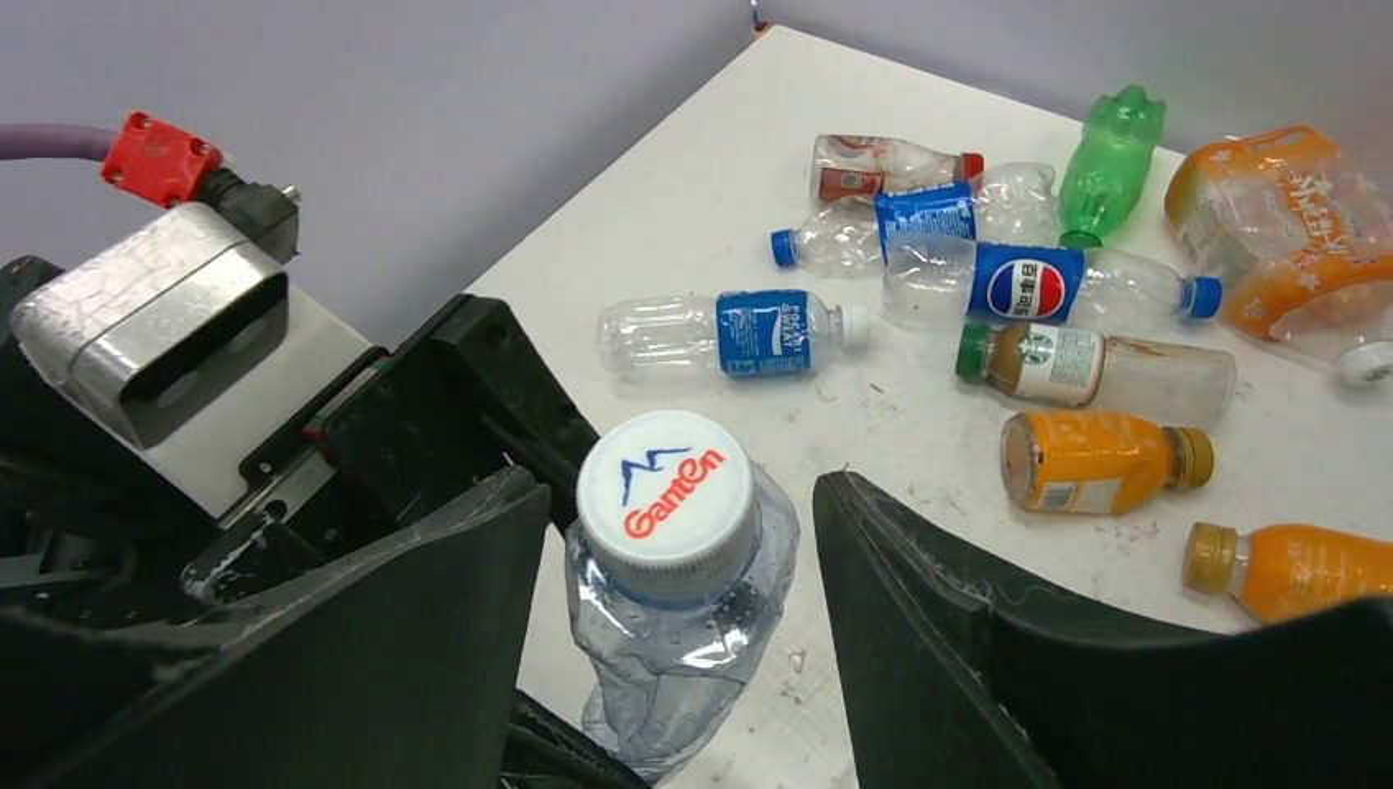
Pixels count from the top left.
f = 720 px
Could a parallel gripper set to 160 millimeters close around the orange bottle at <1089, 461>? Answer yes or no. yes
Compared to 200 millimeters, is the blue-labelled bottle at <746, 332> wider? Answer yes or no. no
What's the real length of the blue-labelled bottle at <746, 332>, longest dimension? 215 millimeters
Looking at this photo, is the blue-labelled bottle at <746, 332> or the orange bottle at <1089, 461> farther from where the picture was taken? the blue-labelled bottle
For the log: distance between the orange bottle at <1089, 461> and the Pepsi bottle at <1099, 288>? 155 millimeters
